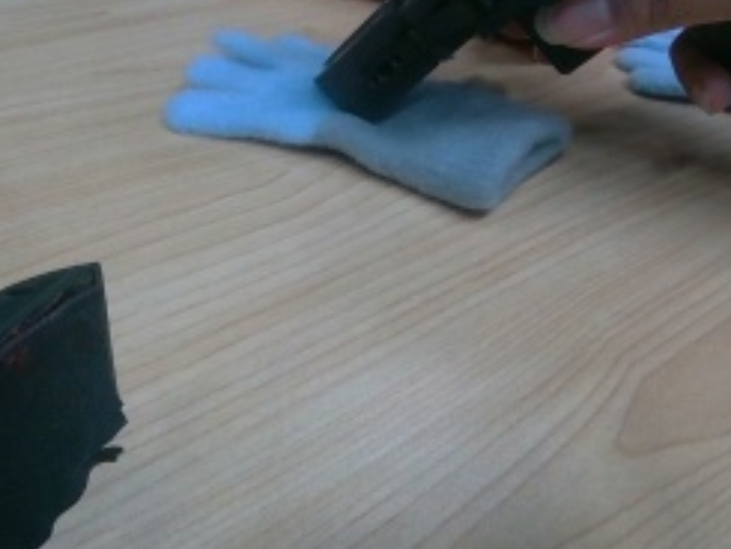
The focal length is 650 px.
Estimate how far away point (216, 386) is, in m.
0.149
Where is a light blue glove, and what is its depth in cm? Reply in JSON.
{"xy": [463, 141], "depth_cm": 21.4}
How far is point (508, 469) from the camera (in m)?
0.139
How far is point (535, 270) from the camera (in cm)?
18.6
